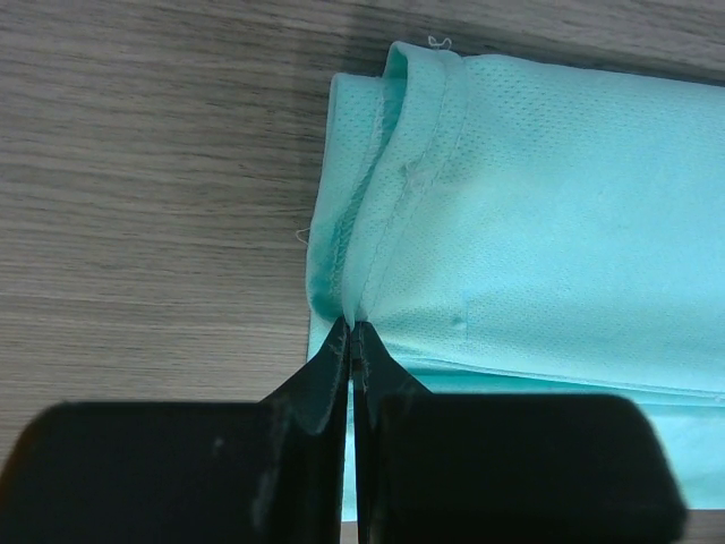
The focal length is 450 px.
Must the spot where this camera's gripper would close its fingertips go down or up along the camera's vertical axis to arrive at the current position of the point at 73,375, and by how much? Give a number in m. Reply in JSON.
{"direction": "down", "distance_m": 0.019}

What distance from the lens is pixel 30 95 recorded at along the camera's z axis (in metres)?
0.104

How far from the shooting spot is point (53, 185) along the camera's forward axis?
118 mm

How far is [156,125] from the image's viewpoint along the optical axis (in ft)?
0.364

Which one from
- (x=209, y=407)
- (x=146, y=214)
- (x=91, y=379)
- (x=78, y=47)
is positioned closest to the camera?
(x=209, y=407)

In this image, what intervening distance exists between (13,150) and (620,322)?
0.200 meters

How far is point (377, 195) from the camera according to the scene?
122 millimetres

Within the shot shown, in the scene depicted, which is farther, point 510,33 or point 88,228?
point 88,228

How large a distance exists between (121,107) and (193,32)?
0.026 meters

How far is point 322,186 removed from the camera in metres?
0.121

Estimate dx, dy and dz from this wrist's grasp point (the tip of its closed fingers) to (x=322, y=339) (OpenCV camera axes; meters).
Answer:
(-0.011, 0.004, 0.004)

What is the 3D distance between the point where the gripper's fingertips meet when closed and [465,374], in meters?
0.055

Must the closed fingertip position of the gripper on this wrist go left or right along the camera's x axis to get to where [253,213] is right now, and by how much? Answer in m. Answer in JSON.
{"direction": "left", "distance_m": 0.029}

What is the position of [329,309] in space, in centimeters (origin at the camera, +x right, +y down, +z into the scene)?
(-1.1, 1.1, 14.4)

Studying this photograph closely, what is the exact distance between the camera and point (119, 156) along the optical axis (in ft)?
0.377

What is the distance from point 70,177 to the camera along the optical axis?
11.7cm

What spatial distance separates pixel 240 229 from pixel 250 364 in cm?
6.0

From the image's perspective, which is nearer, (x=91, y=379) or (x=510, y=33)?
(x=510, y=33)

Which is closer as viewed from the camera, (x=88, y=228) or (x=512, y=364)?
(x=88, y=228)

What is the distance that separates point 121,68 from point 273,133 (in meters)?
0.037

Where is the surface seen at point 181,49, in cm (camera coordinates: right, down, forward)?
(-4.2, -5.2, 10.1)

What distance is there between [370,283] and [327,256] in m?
0.017

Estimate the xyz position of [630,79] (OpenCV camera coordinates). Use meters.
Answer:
(0.069, -0.050, 0.113)

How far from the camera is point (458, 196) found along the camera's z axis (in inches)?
5.04

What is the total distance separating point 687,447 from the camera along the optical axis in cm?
22.1

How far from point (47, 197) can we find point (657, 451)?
143mm

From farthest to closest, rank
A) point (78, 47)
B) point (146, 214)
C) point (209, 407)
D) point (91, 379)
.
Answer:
point (91, 379), point (146, 214), point (78, 47), point (209, 407)
